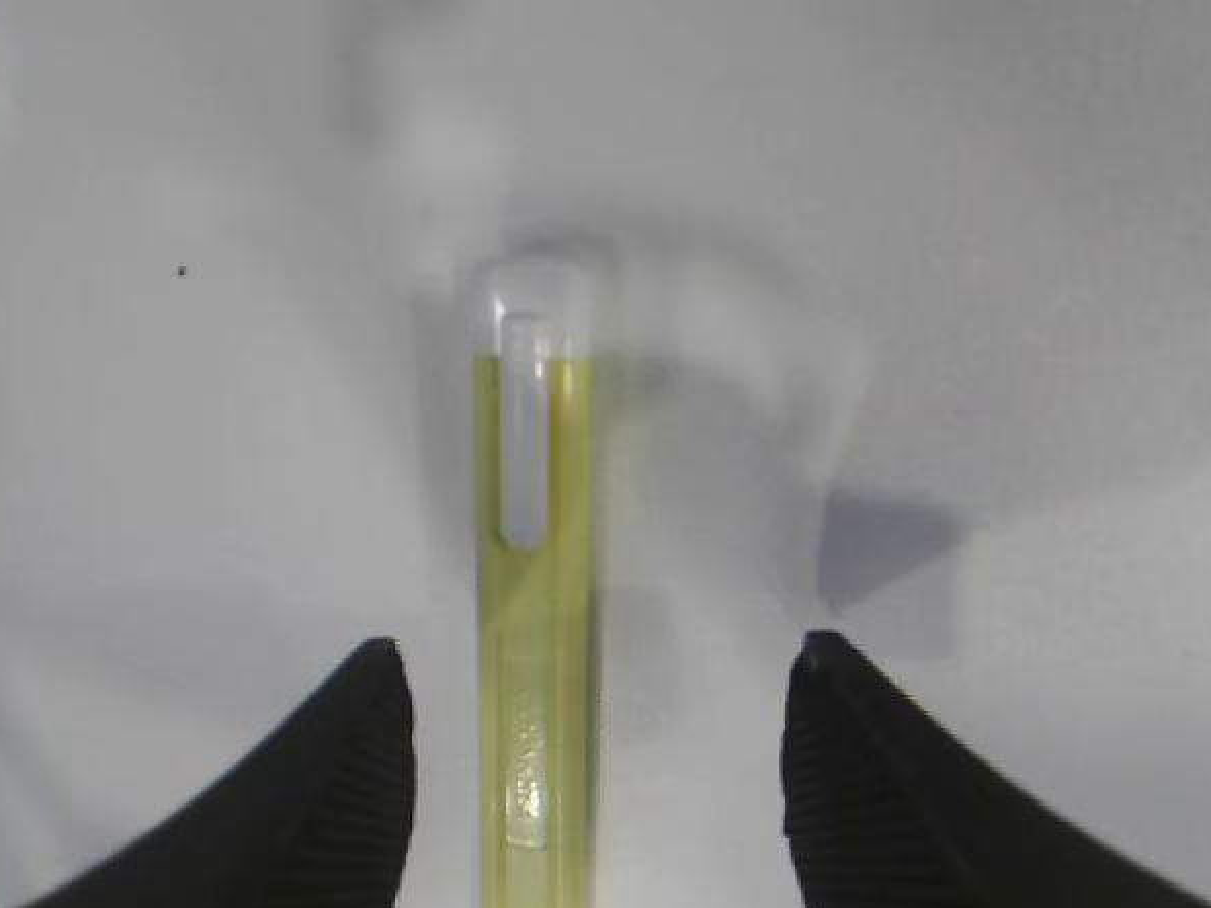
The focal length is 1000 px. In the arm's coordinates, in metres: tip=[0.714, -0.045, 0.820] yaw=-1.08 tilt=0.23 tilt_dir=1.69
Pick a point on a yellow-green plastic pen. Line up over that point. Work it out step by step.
Yellow-green plastic pen: pixel (537, 675)
Spot straight below the gripper: (623, 576)
Gap right in the picture ≈ -0.011 m
Gap up in the picture ≈ -0.014 m
Picture right, in the arm's axes = (cos(yaw), sin(yaw)) = (cos(-1.08), sin(-1.08)) = (0.471, -0.882)
Picture up, in the arm's axes = (-sin(yaw), cos(yaw)) = (0.882, 0.471)
Move = gap right * picture right + gap up * picture up = -0.011 * (0.471, -0.882) + (-0.014) * (0.882, 0.471) = (-0.018, 0.003) m
New position = tip + move = (0.714, -0.045) + (-0.018, 0.003) = (0.696, -0.042) m
Distance to move = sqrt((-0.018)^2 + 0.003^2) = 0.018 m
Lined up to begin with (within 0.02 m)? 0.018 < 0.02, so yes
